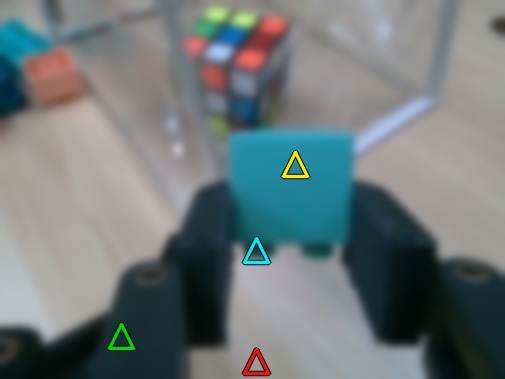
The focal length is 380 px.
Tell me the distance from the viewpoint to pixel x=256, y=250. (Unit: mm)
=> 98 mm
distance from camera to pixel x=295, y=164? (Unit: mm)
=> 92 mm
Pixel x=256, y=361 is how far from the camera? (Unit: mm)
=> 161 mm
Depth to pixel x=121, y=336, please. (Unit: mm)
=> 54 mm
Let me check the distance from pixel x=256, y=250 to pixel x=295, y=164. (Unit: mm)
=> 25 mm
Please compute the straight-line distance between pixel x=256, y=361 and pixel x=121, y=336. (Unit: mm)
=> 121 mm
